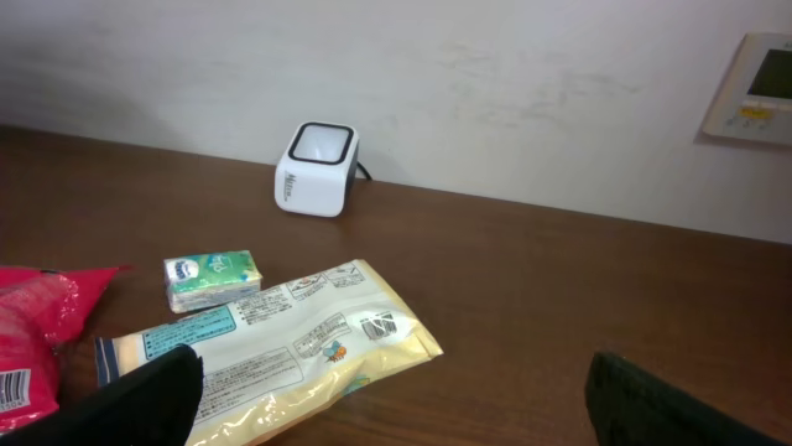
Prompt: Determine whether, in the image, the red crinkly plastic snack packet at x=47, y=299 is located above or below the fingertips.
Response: above

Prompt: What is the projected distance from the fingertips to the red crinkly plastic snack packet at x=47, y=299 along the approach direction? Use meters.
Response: 0.154 m

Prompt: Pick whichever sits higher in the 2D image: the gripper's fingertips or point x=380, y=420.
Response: the gripper's fingertips

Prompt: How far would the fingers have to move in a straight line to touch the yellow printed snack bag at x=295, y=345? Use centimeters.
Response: 20.9 cm

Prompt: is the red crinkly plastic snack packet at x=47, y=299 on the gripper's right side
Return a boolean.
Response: false

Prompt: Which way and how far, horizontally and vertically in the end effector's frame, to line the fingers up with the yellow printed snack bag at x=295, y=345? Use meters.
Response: left: 0.070 m / down: 0.127 m

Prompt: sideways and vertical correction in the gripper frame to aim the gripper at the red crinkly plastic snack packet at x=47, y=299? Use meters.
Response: left: 0.239 m / down: 0.092 m

